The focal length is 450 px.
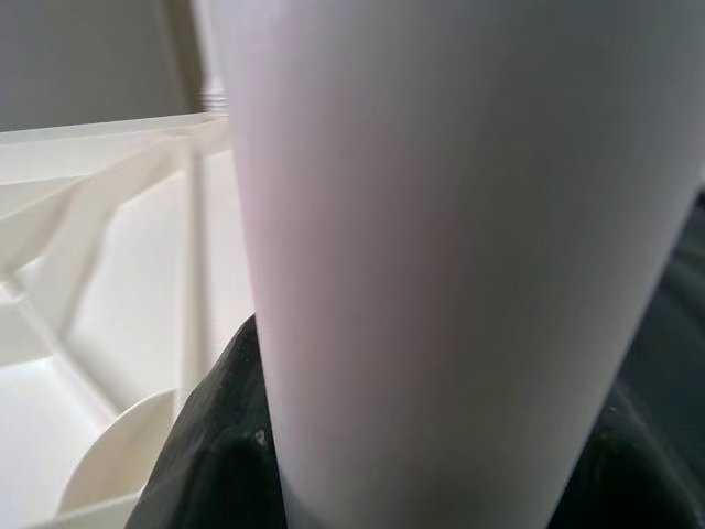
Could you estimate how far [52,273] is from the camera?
0.277 m

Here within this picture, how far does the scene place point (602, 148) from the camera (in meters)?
0.046

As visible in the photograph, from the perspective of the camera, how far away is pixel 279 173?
5.3 centimetres

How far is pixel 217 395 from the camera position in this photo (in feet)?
0.205

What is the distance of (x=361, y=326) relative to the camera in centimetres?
5.4

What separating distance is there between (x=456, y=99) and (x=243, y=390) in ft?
0.153

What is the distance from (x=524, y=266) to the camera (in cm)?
5.0

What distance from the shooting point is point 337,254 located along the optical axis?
0.169 ft

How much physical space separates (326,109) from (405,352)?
0.030 meters

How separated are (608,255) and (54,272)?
0.312 m

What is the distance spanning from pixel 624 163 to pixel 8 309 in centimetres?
29.2

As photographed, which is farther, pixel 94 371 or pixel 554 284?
pixel 94 371

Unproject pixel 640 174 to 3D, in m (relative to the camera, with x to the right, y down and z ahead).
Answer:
(0.034, -0.010, 0.053)

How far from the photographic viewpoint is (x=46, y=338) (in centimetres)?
21.9

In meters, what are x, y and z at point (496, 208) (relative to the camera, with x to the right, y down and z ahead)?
(0.015, -0.005, 0.046)

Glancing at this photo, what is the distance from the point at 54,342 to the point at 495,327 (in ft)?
0.767

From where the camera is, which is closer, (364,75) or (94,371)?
(364,75)

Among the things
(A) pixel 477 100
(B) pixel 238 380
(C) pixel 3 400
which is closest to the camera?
(A) pixel 477 100

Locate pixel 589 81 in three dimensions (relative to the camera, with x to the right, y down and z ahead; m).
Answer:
(0.022, -0.017, 0.042)

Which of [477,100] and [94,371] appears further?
[94,371]

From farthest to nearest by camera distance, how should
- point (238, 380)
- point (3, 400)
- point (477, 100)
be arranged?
point (3, 400) > point (238, 380) > point (477, 100)

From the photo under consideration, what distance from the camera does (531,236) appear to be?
48mm

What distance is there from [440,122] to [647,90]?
21 millimetres
